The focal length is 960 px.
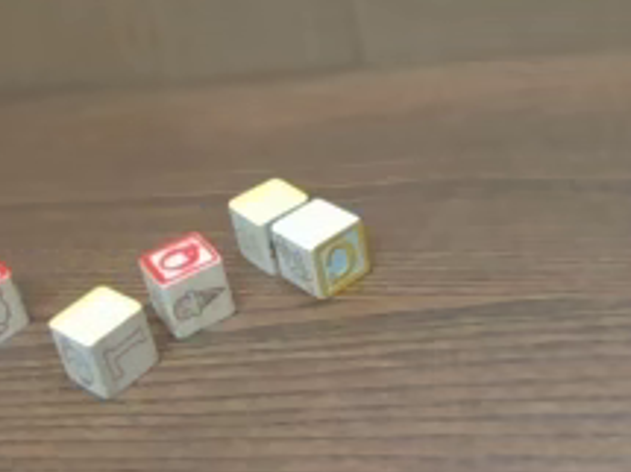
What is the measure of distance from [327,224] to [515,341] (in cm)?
9.7

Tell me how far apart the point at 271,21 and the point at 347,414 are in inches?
13.78

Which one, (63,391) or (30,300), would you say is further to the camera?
(30,300)

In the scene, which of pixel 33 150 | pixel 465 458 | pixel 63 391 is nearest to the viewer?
pixel 465 458

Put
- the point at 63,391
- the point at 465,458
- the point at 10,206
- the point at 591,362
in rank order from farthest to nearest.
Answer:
1. the point at 10,206
2. the point at 63,391
3. the point at 591,362
4. the point at 465,458

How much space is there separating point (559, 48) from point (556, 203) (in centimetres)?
18.0

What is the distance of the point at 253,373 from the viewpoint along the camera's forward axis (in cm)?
40.3

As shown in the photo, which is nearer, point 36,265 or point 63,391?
point 63,391

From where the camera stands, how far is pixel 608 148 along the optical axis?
0.498 m

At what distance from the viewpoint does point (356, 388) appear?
1.256 feet

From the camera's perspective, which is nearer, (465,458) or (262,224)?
(465,458)

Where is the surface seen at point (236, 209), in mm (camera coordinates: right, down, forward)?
(-38, -13, 457)

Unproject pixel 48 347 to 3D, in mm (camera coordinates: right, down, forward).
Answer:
(-123, 50, 443)

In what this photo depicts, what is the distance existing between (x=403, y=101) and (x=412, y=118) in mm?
26

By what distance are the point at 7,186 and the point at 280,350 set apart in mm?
269

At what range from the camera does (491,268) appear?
43.3 centimetres

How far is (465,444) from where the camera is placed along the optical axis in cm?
35.0

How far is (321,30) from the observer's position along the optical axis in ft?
2.101

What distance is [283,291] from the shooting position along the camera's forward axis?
1.465ft

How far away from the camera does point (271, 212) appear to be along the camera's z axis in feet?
1.468

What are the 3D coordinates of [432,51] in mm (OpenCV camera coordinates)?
(78, -124, 629)

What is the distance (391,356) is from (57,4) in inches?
16.63

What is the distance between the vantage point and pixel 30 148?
0.639 m
